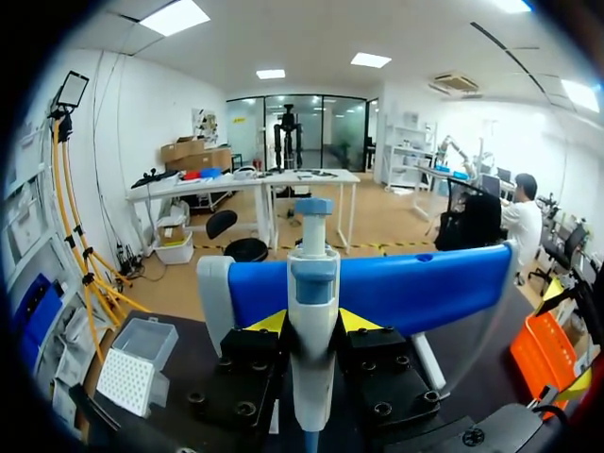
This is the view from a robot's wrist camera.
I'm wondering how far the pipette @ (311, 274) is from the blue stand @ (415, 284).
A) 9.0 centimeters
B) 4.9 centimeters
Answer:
A) 9.0 centimeters
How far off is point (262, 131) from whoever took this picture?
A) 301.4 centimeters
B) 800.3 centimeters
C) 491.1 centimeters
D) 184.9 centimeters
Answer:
C) 491.1 centimeters
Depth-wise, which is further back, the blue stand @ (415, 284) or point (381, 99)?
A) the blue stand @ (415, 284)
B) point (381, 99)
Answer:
B) point (381, 99)
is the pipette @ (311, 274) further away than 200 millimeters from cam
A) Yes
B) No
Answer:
B) No
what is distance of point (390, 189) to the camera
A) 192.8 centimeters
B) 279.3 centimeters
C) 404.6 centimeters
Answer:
C) 404.6 centimeters
